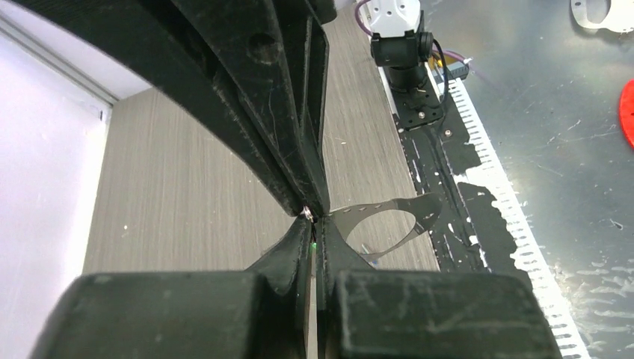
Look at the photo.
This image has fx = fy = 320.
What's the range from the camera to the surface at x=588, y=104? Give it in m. 0.473 m.
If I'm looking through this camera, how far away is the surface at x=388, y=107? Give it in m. 0.591 m.
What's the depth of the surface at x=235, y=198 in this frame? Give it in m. 0.627 m.
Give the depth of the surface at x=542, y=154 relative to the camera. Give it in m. 0.467 m.
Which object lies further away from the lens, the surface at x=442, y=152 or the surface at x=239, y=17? The surface at x=442, y=152.
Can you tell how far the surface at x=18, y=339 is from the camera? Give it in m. 0.579 m.
